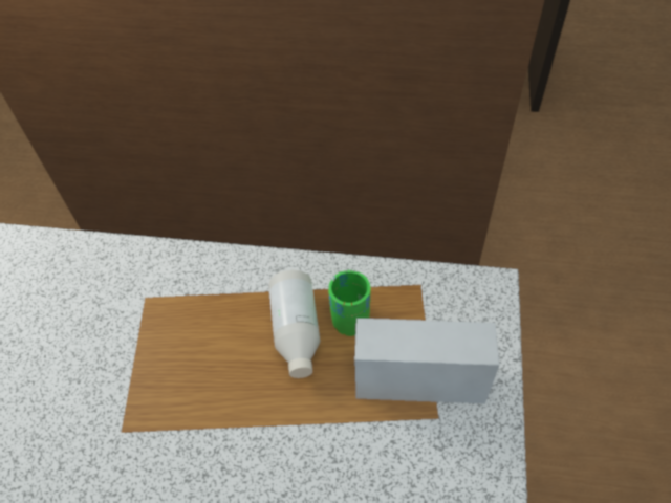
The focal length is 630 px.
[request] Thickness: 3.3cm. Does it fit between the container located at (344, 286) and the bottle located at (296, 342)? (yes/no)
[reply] No
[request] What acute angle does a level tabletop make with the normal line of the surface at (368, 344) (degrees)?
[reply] 90 degrees
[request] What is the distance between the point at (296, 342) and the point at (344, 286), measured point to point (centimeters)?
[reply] 10.6cm
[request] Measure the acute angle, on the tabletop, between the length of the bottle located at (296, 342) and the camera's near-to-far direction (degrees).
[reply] 5 degrees
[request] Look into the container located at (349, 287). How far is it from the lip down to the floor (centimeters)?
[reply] 8.0cm
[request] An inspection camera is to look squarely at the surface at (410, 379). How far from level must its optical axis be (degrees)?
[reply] 0 degrees
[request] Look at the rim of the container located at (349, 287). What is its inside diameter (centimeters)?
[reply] 4.8cm
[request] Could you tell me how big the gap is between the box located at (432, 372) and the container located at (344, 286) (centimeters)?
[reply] 3.6cm
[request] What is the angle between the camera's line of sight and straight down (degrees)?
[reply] 37 degrees
